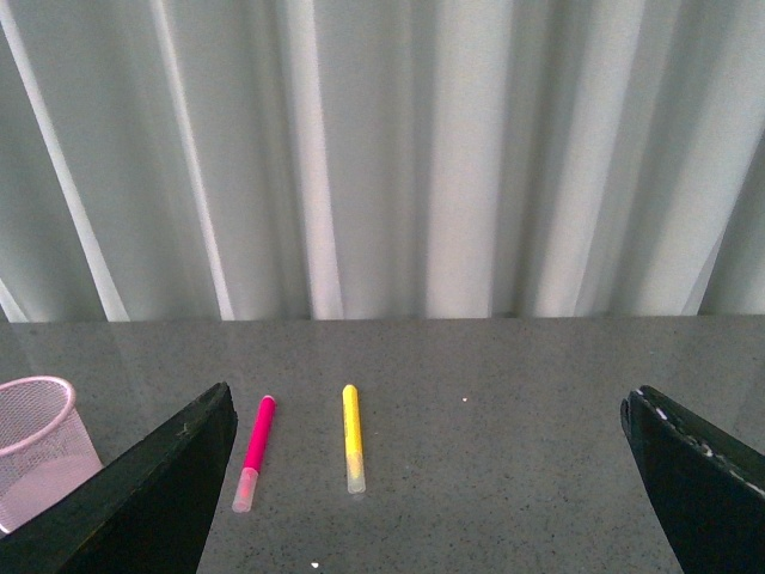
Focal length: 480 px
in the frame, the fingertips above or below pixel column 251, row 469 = Above
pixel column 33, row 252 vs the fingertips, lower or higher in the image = Higher
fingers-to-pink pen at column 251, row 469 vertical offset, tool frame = Down 28.4 cm
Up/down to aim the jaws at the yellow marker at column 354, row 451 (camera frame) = Down
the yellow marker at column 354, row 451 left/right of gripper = Left
